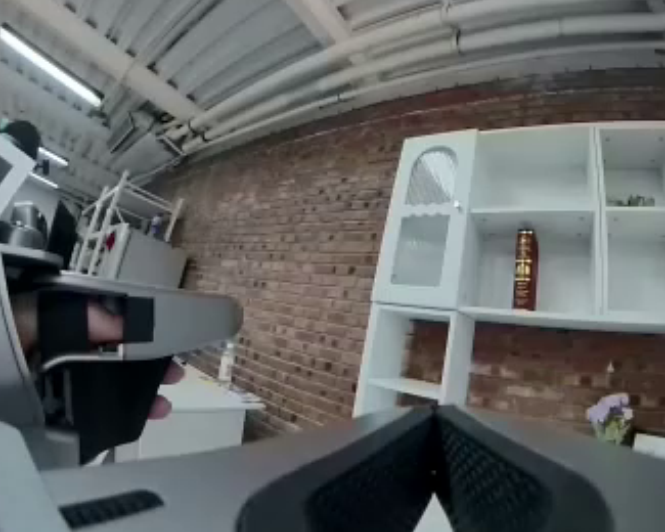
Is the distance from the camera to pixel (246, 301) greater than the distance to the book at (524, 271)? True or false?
true
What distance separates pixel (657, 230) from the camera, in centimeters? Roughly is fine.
about 59 cm
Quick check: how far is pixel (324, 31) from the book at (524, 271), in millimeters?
about 1779 mm
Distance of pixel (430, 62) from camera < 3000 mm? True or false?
true
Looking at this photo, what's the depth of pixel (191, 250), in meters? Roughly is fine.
about 2.82 m
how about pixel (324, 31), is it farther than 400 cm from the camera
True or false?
false
